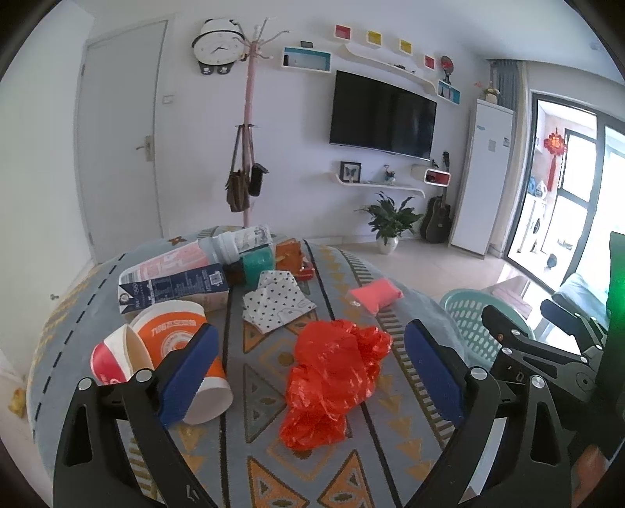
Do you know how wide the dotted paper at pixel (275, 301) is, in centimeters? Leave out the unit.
8.2
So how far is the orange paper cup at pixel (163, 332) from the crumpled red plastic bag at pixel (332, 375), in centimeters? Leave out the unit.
15.3
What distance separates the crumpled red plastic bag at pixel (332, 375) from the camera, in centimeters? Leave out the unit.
17.7
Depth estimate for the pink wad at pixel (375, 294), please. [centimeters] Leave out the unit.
34.2
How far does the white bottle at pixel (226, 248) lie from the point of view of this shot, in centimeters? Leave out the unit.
28.9
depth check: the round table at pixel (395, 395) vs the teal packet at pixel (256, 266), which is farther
teal packet
